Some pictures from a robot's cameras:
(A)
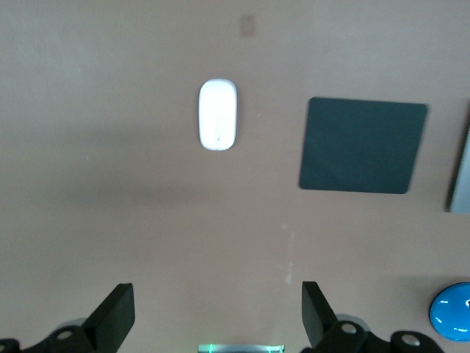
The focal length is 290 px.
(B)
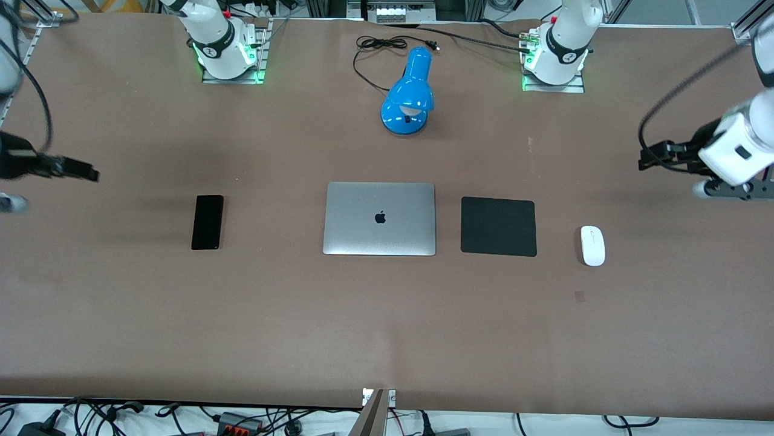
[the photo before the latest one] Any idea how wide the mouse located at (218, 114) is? 6.3 centimeters.
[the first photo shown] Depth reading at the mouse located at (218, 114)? 46.8 centimeters.
